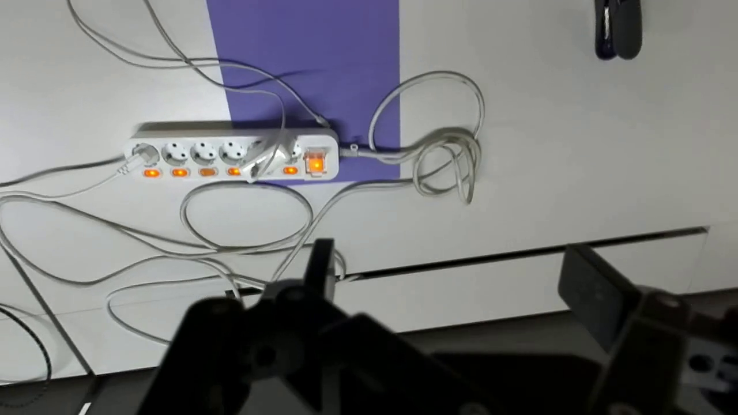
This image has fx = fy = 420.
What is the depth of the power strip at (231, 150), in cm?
64.7
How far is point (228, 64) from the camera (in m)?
0.60
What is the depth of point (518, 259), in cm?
82.0
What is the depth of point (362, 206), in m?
0.74
